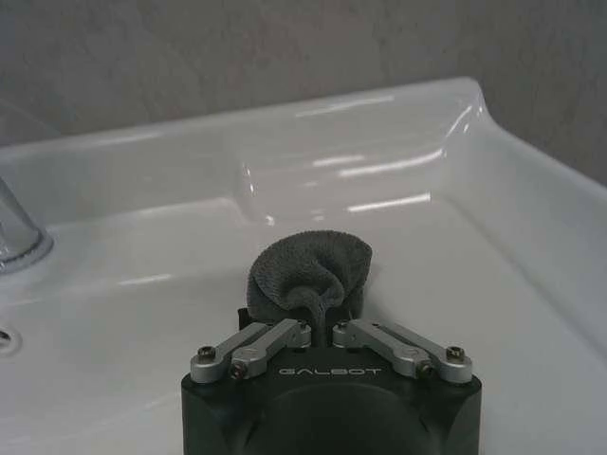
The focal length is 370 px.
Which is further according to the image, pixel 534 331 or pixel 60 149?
pixel 60 149

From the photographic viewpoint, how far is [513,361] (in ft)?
0.656

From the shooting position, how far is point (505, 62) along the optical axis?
0.325 meters

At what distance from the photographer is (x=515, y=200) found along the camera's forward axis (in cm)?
26.4

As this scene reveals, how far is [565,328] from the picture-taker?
0.697 feet

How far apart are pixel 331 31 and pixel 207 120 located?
0.123 meters

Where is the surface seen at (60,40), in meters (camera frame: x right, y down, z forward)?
(-0.175, -0.139, 0.268)

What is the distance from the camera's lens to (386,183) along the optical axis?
12.42 inches

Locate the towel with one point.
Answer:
(309,274)

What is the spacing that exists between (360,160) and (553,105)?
208 mm

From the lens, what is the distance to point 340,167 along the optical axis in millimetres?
316

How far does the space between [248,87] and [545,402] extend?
0.953 ft

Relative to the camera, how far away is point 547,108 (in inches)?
14.02

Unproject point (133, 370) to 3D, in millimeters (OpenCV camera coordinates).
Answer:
(-116, 99, 257)

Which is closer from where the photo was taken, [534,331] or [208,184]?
[534,331]

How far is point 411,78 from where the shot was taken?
320 millimetres

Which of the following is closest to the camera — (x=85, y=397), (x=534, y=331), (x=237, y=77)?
(x=534, y=331)

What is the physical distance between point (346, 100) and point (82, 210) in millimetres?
247
